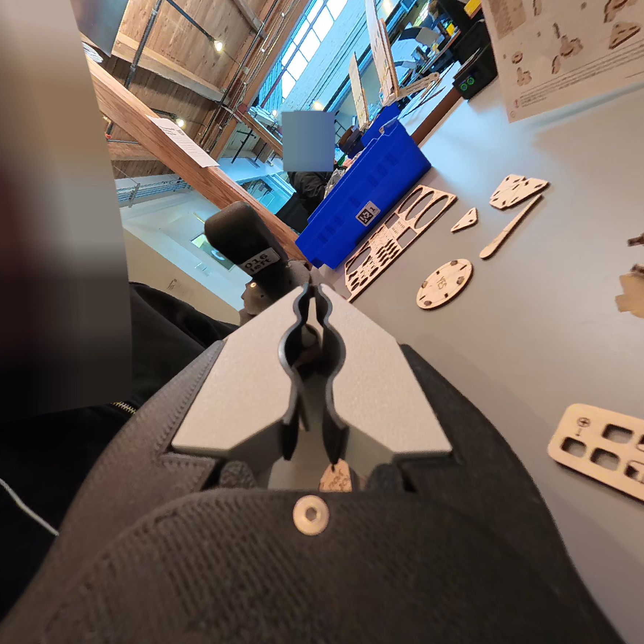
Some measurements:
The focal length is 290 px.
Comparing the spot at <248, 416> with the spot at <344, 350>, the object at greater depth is the spot at <344, 350>.
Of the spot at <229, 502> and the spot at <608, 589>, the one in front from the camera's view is the spot at <229, 502>.
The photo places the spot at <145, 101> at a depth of 3.812 metres.
